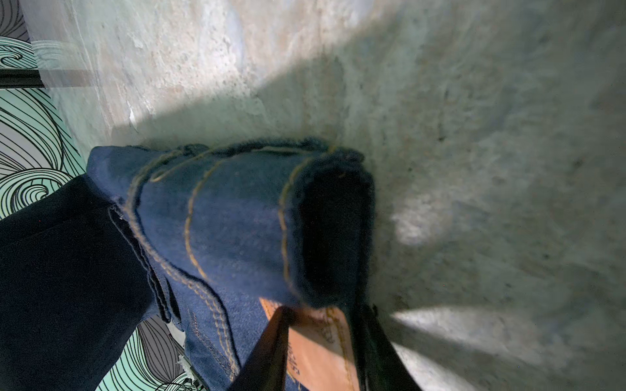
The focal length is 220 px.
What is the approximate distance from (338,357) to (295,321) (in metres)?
0.020

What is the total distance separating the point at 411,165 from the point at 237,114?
81 millimetres

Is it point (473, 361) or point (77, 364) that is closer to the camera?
point (473, 361)

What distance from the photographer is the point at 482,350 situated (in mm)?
67

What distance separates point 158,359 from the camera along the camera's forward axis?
2.162 ft

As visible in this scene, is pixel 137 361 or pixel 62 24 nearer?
pixel 62 24

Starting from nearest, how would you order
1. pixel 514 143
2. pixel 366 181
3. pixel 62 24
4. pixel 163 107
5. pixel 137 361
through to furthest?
pixel 514 143 → pixel 366 181 → pixel 163 107 → pixel 62 24 → pixel 137 361

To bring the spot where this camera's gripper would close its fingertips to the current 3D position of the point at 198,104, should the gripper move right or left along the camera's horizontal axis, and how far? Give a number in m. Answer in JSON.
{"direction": "left", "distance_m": 0.066}

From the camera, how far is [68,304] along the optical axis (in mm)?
208

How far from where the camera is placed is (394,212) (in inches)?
2.76

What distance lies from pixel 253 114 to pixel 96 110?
0.326m

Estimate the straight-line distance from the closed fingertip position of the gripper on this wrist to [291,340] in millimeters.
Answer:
16

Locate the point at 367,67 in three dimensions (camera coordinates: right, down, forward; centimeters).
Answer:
(1.3, -3.2, 6.1)

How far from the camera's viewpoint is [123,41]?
15.7 centimetres

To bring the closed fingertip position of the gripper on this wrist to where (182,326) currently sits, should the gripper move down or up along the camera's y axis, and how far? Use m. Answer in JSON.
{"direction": "down", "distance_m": 0.096}

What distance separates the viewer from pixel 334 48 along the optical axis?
0.065 m

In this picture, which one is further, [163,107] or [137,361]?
[137,361]

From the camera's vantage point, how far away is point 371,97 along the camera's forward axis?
0.206 feet

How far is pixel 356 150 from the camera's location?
0.233 ft

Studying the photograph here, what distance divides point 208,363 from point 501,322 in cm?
26.8

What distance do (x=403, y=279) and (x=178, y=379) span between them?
0.938 m

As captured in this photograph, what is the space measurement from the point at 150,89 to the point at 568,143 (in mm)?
211

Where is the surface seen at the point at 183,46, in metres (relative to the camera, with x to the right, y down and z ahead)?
(-0.070, -0.070, 0.112)

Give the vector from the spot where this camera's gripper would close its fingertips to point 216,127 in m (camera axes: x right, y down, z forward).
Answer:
(-0.055, -0.083, 0.023)

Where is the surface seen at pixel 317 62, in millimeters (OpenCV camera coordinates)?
(-1, -38, 69)

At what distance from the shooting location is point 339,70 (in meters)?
0.066

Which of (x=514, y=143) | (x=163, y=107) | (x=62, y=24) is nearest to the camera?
(x=514, y=143)
